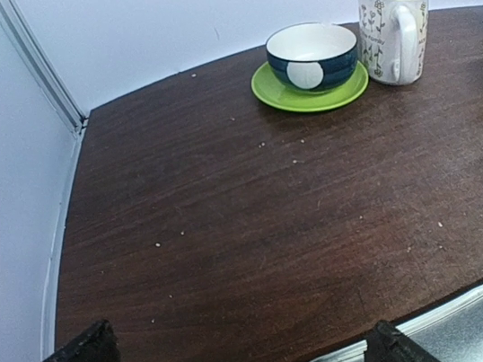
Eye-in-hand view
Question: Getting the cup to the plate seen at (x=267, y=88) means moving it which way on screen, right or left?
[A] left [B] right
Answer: [A]

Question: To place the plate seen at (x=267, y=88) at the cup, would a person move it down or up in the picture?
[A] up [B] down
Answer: [A]

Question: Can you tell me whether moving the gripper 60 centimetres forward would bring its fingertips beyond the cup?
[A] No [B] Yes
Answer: [B]

